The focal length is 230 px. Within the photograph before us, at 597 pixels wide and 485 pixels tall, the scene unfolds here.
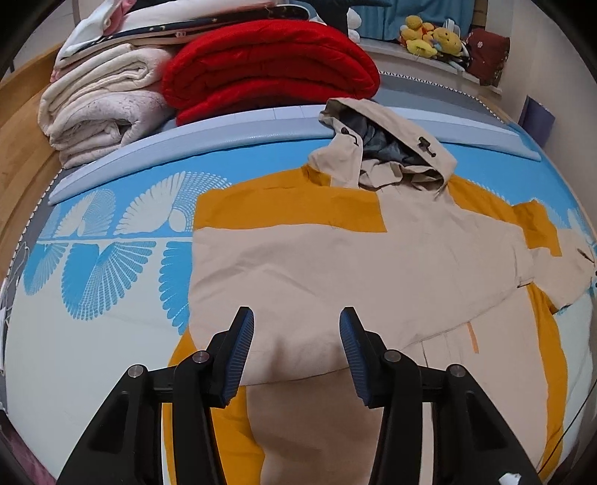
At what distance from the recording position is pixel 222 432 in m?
0.17

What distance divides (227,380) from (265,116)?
546 millimetres

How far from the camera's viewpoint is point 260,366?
0.20 metres

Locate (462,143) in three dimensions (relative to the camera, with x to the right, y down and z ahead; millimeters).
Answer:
(450, -302, 456)

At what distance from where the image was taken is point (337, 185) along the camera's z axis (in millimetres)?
308

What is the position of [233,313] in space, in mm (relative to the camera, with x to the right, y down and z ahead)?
(-66, 62, 226)

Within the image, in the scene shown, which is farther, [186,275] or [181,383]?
[186,275]

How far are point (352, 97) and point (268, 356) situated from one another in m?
0.61

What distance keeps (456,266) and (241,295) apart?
0.28m

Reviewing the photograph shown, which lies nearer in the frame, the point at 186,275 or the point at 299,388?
the point at 299,388

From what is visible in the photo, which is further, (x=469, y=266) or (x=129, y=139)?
(x=129, y=139)

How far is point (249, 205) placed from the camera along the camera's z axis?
0.954ft

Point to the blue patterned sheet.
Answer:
(93,269)

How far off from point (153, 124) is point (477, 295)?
80.2 cm

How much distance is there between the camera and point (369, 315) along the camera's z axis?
9.03 inches

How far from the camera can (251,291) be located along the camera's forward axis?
0.24 metres

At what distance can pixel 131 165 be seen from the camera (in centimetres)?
42.4

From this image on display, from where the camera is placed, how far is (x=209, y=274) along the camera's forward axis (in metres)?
0.25
